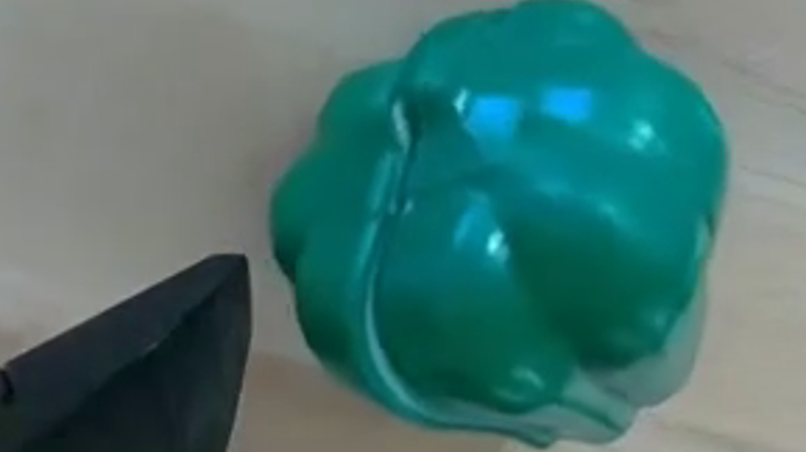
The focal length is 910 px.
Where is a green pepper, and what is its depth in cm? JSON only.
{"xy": [503, 219], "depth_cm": 8.7}
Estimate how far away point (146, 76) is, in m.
0.112
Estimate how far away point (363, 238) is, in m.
0.089
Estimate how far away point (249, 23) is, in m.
0.110
